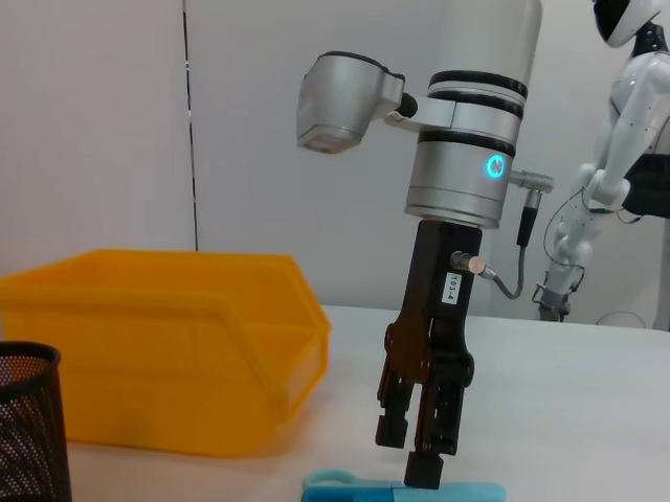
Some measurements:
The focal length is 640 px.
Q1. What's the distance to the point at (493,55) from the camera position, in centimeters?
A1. The estimated depth of the point at (493,55) from the camera is 34.9 centimeters.

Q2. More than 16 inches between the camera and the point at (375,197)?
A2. Yep

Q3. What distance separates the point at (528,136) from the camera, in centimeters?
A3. The depth of the point at (528,136) is 204.7 centimeters.

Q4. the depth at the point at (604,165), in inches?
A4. The point at (604,165) lies at roughly 74.5 inches from the camera.

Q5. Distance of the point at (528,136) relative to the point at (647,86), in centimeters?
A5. The straight-line distance between the point at (647,86) and the point at (528,136) is 40.6 centimeters.

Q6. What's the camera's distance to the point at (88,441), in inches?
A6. Measured from the camera, the point at (88,441) is 18.2 inches away.

